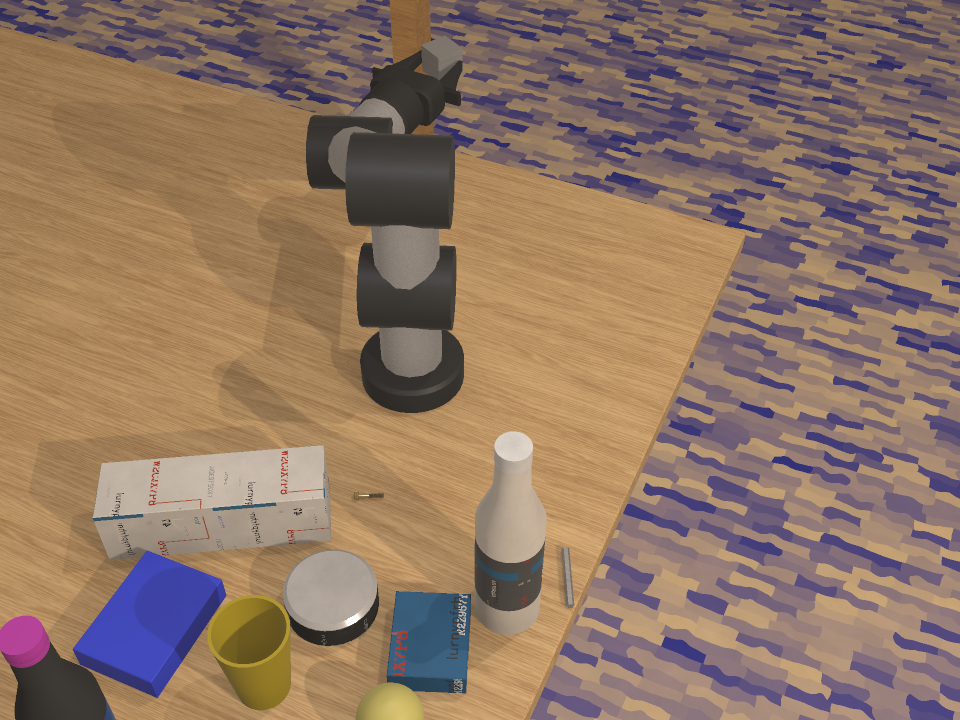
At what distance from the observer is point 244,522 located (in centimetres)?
104.7

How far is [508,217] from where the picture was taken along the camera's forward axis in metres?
1.430

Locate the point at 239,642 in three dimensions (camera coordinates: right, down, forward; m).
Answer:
(-0.206, 0.242, 0.960)

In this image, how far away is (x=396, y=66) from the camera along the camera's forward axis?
4.613 feet

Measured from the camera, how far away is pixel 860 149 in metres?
2.816

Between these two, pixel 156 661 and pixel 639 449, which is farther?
pixel 639 449

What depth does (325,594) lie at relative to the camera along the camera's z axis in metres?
1.002

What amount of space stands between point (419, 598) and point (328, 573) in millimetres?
86

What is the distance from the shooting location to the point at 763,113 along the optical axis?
2925mm

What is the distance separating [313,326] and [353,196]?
0.313 metres

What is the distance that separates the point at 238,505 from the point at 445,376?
10.67 inches

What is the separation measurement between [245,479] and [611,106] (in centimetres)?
212.7

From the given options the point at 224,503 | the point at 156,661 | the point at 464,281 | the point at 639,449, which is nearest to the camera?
the point at 156,661

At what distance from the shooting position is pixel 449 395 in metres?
1.199

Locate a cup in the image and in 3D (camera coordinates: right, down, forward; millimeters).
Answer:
(253, 641), at (-196, 244, 969)

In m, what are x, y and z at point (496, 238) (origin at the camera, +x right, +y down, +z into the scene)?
(0.021, -0.152, 1.401)

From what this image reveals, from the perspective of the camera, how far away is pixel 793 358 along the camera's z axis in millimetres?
2306

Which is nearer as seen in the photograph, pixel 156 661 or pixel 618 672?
pixel 156 661
